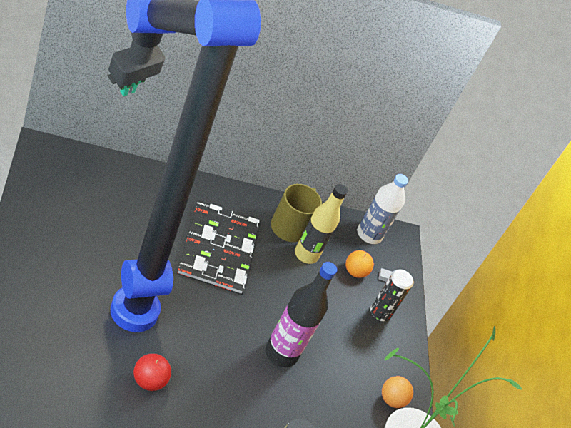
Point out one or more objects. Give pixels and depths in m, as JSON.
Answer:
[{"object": "bottle", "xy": [300, 319], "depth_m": 2.174}, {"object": "can", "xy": [392, 295], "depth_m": 2.396}]

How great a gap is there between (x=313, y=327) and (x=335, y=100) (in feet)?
2.39

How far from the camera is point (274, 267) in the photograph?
8.103ft

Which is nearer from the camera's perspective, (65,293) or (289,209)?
(65,293)

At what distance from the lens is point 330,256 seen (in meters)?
2.55

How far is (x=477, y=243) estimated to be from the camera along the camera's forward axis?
12.588 feet

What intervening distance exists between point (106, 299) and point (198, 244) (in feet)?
0.88

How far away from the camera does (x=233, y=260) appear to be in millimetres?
2429

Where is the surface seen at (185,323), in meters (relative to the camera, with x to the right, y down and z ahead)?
(-0.212, 0.232, 2.288)

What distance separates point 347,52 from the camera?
2.59m

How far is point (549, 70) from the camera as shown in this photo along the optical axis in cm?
469.9

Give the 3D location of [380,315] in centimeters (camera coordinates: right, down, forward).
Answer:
(21.6, 23.1, 244.9)

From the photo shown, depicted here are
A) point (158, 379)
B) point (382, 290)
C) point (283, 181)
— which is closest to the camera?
point (158, 379)

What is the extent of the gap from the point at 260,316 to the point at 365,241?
38.7 cm

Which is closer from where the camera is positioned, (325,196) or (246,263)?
(246,263)

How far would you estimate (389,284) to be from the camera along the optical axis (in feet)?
7.84

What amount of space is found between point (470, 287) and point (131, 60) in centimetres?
120.2

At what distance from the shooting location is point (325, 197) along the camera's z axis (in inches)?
116.83
